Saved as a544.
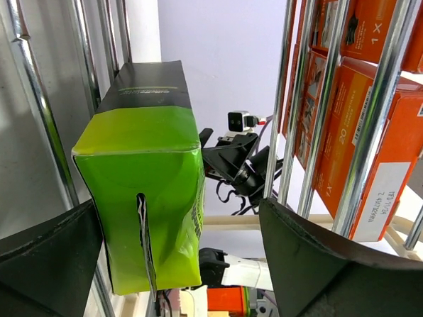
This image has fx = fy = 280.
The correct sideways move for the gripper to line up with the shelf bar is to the right.
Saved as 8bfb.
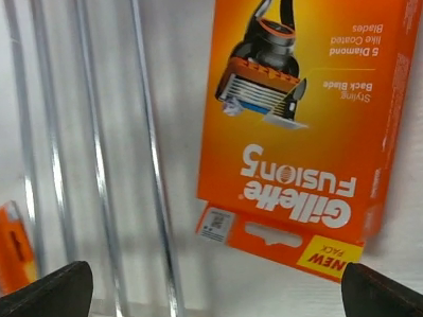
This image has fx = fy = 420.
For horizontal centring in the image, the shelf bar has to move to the right.
